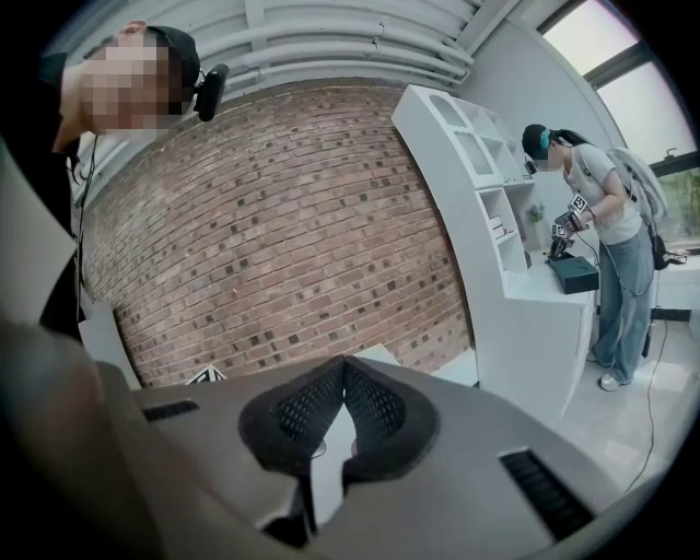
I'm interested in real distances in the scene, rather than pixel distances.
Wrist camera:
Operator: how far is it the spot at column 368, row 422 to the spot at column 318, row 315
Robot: around 0.693 m
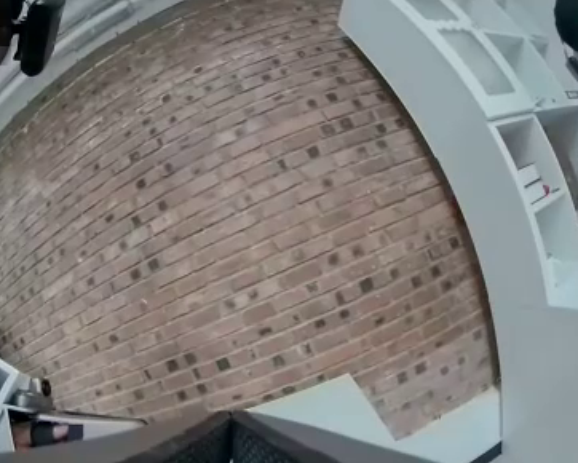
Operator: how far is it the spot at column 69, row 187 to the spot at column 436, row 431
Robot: around 1.778 m
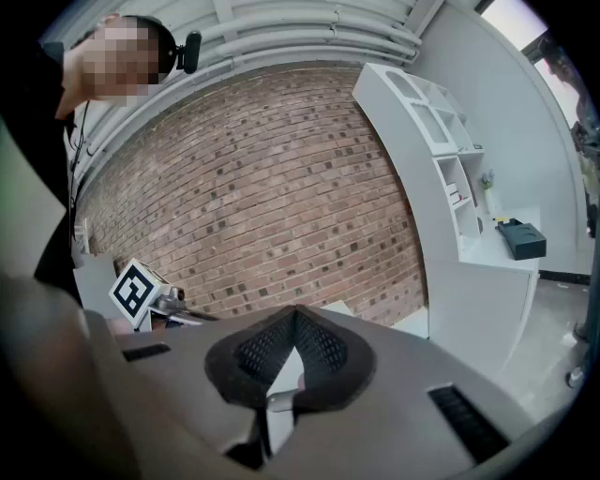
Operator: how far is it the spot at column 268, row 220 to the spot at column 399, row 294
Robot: around 0.907 m
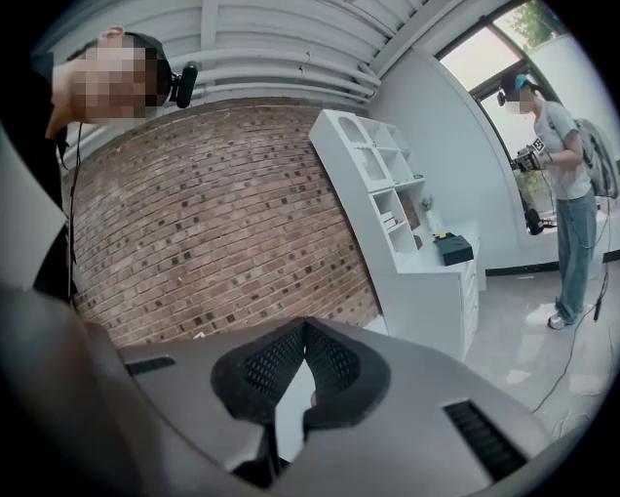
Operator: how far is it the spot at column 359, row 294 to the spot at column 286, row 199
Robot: around 0.852 m
